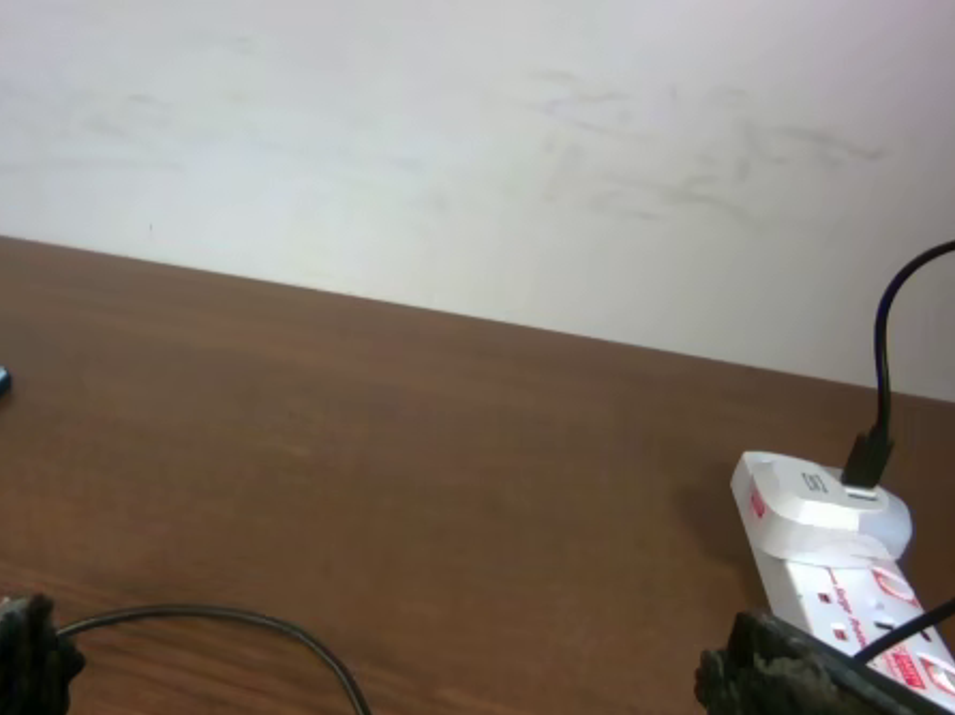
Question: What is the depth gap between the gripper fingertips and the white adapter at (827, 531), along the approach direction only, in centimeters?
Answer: 19.8 cm

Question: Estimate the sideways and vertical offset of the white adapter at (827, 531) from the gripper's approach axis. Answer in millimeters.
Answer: 203 mm right, then 129 mm down

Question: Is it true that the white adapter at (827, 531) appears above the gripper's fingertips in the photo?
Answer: yes

